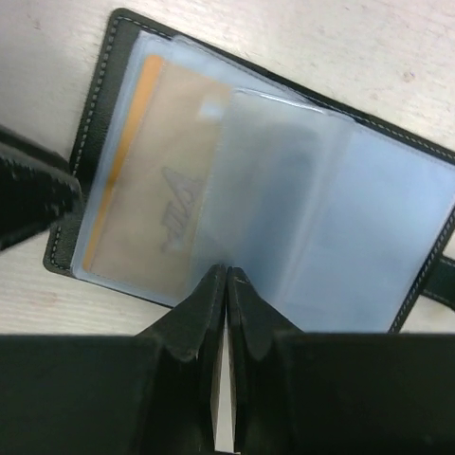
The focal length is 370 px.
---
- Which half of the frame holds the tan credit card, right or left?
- Left.
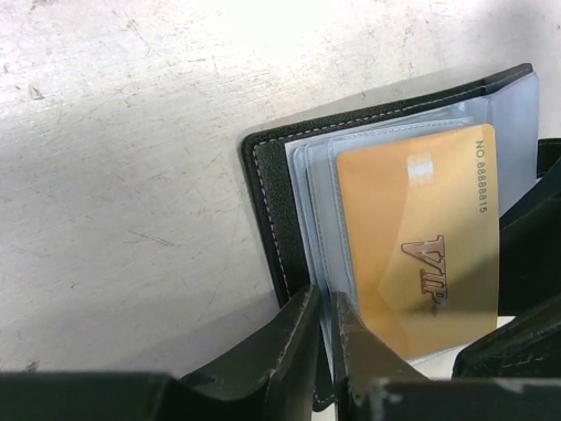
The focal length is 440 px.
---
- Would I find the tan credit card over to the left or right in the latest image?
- Right.
